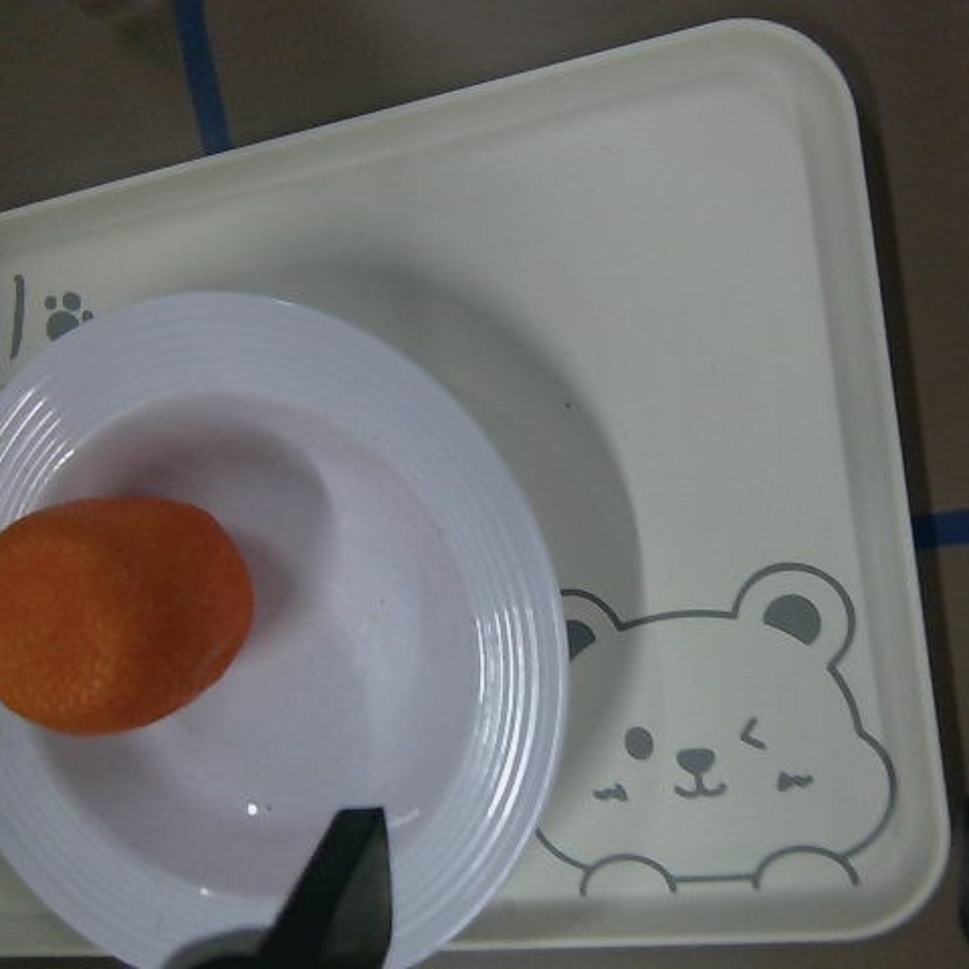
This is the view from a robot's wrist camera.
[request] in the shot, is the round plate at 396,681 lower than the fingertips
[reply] No.
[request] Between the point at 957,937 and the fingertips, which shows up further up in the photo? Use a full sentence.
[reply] The fingertips are further up in the photo.
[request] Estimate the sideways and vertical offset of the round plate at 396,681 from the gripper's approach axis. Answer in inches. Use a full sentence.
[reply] Aligning the claw with the round plate at 396,681 in the gripper's own frame takes 3.1in to the left and 0.9in down.
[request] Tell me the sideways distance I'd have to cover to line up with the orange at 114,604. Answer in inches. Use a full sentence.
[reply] The off-center distance of the orange at 114,604 from the gripper centerline is 5.5in to the left.
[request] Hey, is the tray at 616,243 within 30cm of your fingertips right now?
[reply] Yes.
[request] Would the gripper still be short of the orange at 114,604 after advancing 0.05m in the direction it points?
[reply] Yes.
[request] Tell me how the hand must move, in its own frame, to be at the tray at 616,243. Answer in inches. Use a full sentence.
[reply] Using the gripper's own axes, the move from the fingertips to the tray at 616,243 is 0.3in to the left, 4.5in up and 5.2in forward.
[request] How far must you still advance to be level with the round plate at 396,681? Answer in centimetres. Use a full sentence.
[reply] Ignoring sideways offset, the round plate at 396,681 is ahead of the fingertips along the gripper's pointing direction by 14.6cm.
